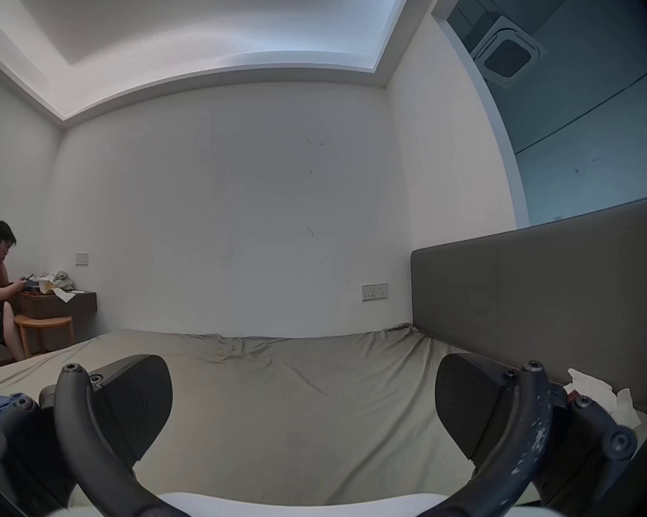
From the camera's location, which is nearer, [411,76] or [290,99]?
[411,76]

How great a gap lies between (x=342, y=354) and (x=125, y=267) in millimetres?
1488

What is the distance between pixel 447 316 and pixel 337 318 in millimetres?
638

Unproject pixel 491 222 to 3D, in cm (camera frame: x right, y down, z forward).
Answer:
(70.6, -13.8, 81.3)

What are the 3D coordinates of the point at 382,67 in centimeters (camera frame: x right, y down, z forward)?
(47.6, -142.6, 133.0)

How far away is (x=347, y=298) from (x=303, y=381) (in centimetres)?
69.2

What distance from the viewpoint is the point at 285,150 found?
1.413 metres

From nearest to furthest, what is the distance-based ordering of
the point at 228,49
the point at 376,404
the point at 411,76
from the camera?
the point at 376,404 → the point at 411,76 → the point at 228,49

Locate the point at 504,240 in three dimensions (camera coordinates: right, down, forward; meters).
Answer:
(0.656, -0.051, 0.681)

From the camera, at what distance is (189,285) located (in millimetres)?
1275

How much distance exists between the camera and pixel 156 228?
1256 mm

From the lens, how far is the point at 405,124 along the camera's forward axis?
1387 millimetres

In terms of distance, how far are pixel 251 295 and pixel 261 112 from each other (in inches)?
50.05

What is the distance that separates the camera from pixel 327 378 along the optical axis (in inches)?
31.87

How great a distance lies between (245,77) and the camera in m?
1.352

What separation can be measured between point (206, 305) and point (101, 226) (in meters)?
1.059

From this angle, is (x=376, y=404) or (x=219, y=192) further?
(x=219, y=192)

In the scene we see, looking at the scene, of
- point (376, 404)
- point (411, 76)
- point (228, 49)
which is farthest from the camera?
point (228, 49)

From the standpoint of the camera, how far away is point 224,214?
1333mm

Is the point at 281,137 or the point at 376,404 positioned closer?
the point at 376,404

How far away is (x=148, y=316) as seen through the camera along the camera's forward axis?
1.217m

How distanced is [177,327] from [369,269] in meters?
1.275

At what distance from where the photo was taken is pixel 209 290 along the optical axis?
1.295 m
